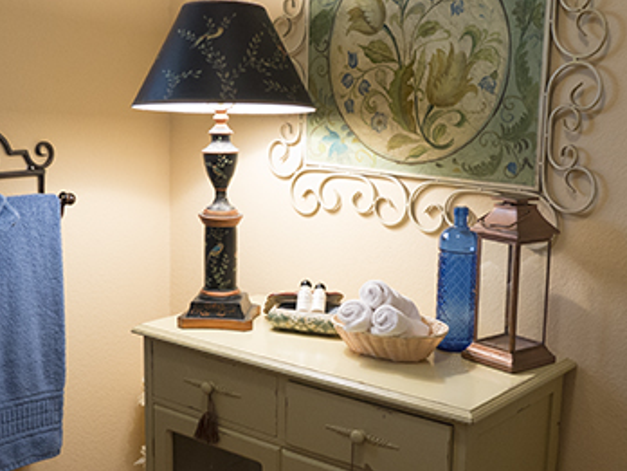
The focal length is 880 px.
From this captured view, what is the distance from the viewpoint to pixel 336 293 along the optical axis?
193cm

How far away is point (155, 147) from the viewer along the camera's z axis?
2.30 metres

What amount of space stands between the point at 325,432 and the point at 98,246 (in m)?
0.87

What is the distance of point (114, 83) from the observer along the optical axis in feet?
7.12

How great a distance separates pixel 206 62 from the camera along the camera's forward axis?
1728 millimetres

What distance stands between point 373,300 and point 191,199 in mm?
832

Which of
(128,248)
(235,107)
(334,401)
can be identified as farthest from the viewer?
(128,248)

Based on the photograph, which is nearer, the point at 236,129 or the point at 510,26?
the point at 510,26

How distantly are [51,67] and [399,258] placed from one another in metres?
0.92

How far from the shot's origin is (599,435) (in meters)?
1.71

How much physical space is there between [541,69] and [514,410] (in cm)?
64

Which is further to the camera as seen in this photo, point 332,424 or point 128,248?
point 128,248

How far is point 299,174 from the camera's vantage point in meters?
2.09

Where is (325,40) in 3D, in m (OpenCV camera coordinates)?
(0.03, -0.44, 2.00)

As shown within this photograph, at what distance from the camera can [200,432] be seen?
1802 mm

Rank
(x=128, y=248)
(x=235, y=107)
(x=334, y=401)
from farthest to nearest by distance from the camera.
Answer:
(x=128, y=248) → (x=235, y=107) → (x=334, y=401)

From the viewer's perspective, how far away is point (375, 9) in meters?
1.91

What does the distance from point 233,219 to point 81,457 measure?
2.64 ft

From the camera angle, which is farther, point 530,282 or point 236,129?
point 236,129

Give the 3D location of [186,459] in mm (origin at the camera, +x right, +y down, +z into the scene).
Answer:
(-279, 490, 1905)

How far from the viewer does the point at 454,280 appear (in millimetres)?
1742

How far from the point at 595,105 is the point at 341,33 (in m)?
0.60

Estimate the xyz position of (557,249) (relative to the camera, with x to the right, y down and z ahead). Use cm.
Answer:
(47, 3, 173)
